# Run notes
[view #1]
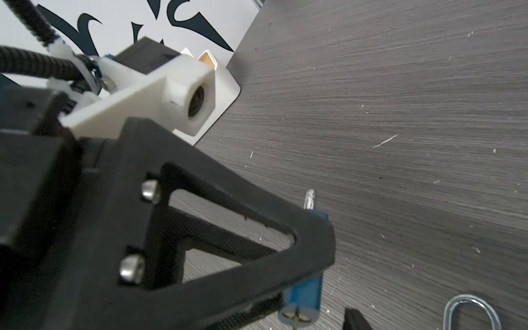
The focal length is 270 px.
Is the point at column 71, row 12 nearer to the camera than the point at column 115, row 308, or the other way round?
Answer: Of the two, the point at column 115, row 308 and the point at column 71, row 12, the one nearest the camera is the point at column 115, row 308.
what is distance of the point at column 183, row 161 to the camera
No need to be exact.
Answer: The camera is separated from the point at column 183, row 161 by 91 millimeters.
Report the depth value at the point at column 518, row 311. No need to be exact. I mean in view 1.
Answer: The camera depth at the point at column 518, row 311 is 142 millimeters.
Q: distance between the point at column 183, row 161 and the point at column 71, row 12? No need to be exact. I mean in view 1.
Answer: The straight-line distance between the point at column 183, row 161 and the point at column 71, row 12 is 567 millimeters.
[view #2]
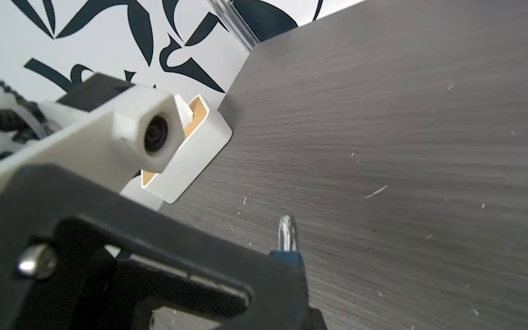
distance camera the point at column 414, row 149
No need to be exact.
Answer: The point at column 414, row 149 sits 251 millimeters from the camera.
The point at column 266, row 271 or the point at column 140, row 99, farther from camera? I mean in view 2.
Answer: Between the point at column 266, row 271 and the point at column 140, row 99, the object deeper in the scene is the point at column 140, row 99.
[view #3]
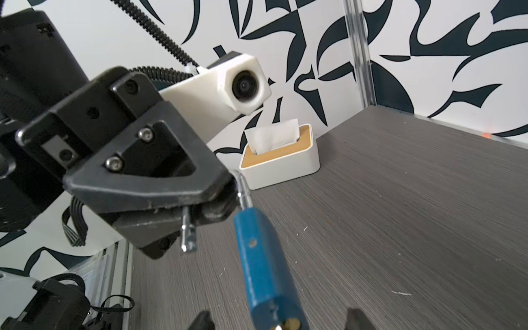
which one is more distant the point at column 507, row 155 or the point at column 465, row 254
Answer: Between the point at column 507, row 155 and the point at column 465, row 254, the one lying at greater depth is the point at column 507, row 155.
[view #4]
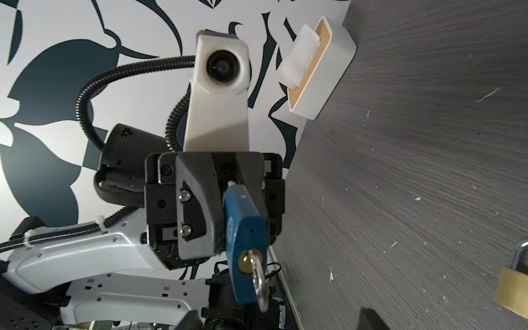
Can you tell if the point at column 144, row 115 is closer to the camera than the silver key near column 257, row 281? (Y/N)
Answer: N
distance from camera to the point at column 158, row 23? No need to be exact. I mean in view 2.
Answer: The depth of the point at column 158, row 23 is 608 millimeters.
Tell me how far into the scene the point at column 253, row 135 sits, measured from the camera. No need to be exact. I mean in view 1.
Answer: The point at column 253, row 135 has a depth from the camera of 407 millimeters.
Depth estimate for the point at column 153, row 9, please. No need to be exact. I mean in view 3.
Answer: Looking through the camera, the point at column 153, row 9 is about 565 millimeters away.
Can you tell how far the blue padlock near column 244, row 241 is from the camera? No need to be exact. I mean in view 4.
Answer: The z-distance from the camera to the blue padlock near column 244, row 241 is 108 millimeters.
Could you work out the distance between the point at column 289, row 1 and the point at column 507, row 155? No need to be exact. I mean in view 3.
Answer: The 3D distance between the point at column 289, row 1 and the point at column 507, row 155 comes to 542 millimeters.
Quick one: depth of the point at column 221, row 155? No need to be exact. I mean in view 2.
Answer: The camera depth at the point at column 221, row 155 is 499 millimeters.
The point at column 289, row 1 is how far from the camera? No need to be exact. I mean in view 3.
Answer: Seen from the camera, the point at column 289, row 1 lies at a depth of 656 millimeters.
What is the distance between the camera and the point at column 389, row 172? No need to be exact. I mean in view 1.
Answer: Along the camera's viewing axis, the point at column 389, row 172 is 233 millimeters out.
